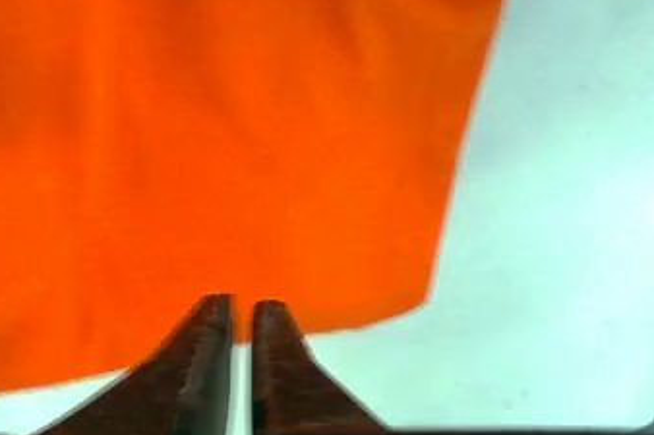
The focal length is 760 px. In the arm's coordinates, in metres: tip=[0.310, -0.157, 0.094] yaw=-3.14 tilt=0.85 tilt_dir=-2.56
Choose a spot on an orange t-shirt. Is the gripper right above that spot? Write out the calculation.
Orange t-shirt: pixel (126, 31)
Going straight down, the gripper lands at: (73, 213)
Gap right in the image ≈ 0.020 m
Gap up in the image ≈ 0.043 m
Image right, in the arm's axes = (cos(yaw), sin(yaw)) = (cos(-3.14), sin(-3.14)) = (-1.000, -0.002)
Image up, in the arm's axes = (-sin(yaw), cos(yaw)) = (0.002, -1.000)
Move = gap right * image right + gap up * image up = 0.020 * (-1.000, -0.002) + 0.043 * (0.002, -1.000) = (-0.020, -0.043) m
New position = tip + move = (0.310, -0.157) + (-0.020, -0.043) = (0.290, -0.200) m
Length of the move = sqrt((-0.020)^2 + (-0.043)^2) = 0.047 m
Lined up (within 0.02 m)? 0.047 >= 0.02, so no
